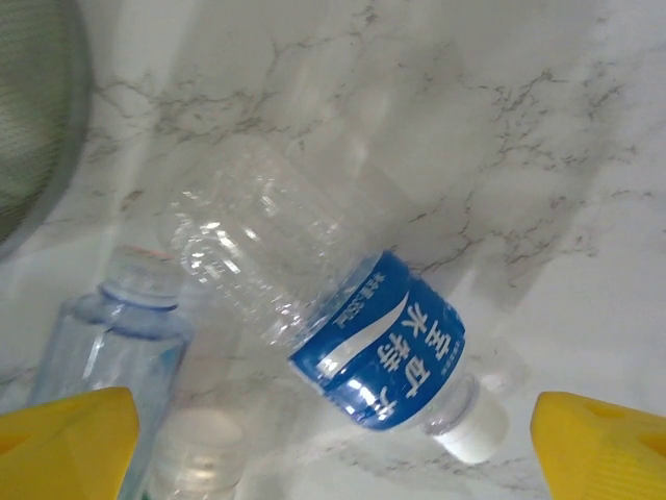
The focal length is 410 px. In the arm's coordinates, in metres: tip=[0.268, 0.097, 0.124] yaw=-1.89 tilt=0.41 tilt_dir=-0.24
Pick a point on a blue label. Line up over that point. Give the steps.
Blue label: at (387, 351)
Spot straight below the gripper: (341, 352)
Gap right in the image ≈ 0.017 m
Gap up in the image ≈ 0.000 m
Image right, in the arm's axes = (cos(yaw), sin(yaw)) = (cos(-1.89), sin(-1.89)) = (-0.314, -0.949)
Image up, in the arm's axes = (-sin(yaw), cos(yaw)) = (0.949, -0.314)
Move = gap right × image right + gap up × image up = 0.017 × (-0.314, -0.949) + 0.000 × (0.949, -0.314) = (-0.005, -0.016) m
Target = tip + move = (0.268, 0.097) + (-0.005, -0.016) = (0.263, 0.081) m
Distance to move = √((-0.005)² + (-0.016)²) = 0.017 m
Lined up before the move (within 0.02 m)? 0.017 < 0.02, so yes
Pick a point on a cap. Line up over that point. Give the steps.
Cap: at (475, 440)
Spot straight below the gripper: (341, 352)
Gap right in the image ≈ 0.053 m
Gap up in the image ≈ -0.040 m
Image right, in the arm's axes = (cos(yaw), sin(yaw)) = (cos(-1.89), sin(-1.89)) = (-0.314, -0.949)
Image up, in the arm's axes = (-sin(yaw), cos(yaw)) = (0.949, -0.314)
Move = gap right × image right + gap up × image up = 0.053 × (-0.314, -0.949) + (-0.040) × (0.949, -0.314) = (-0.055, -0.038) m
Target = tip + move = (0.268, 0.097) + (-0.055, -0.038) = (0.213, 0.059) m
Distance to move = √((-0.055)² + (-0.038)²) = 0.067 m
Lined up before the move (within 0.02 m)? 0.067 ≥ 0.02, so no
